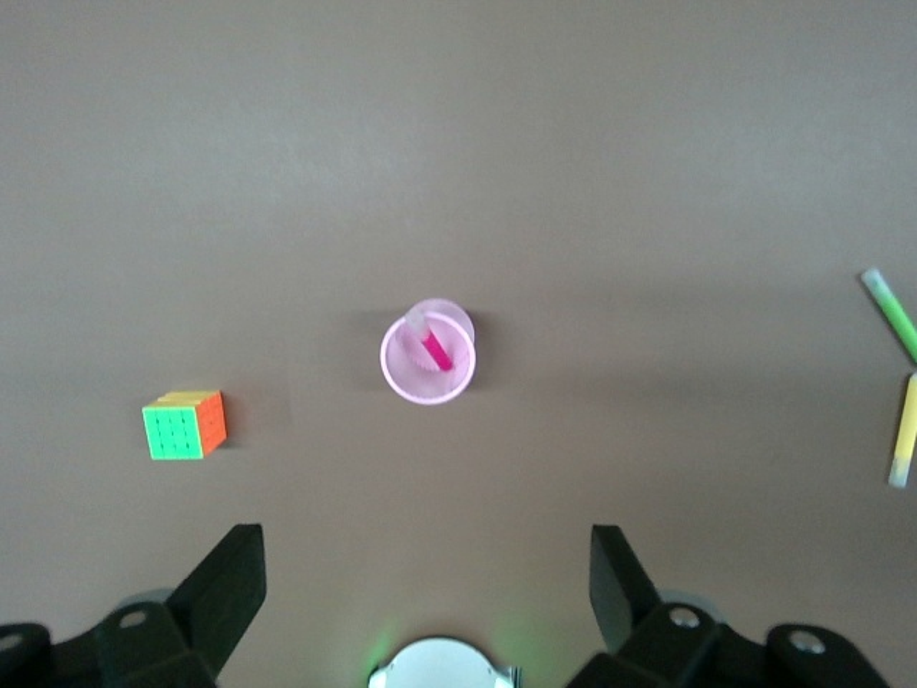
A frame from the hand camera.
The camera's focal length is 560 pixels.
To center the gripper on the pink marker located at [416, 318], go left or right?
Left.
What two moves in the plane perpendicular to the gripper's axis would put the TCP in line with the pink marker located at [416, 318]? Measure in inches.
1.3 inches left and 2.4 inches up.
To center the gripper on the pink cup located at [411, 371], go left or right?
Left.
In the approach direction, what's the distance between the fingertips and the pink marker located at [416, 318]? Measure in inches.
14.0 inches.
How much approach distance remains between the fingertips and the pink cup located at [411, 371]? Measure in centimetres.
42.6 centimetres.
